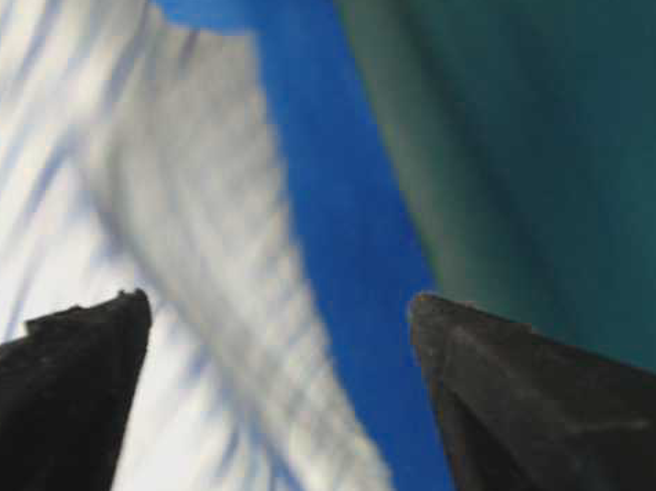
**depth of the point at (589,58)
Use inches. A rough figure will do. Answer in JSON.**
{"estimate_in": 20}

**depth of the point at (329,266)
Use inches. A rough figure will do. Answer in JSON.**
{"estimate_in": 24}

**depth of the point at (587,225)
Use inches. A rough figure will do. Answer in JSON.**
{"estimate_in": 20}

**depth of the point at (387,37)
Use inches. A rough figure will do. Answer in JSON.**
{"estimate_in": 27}

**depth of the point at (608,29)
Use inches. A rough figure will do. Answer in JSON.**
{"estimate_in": 19}

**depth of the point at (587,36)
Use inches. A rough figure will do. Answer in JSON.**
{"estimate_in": 19}

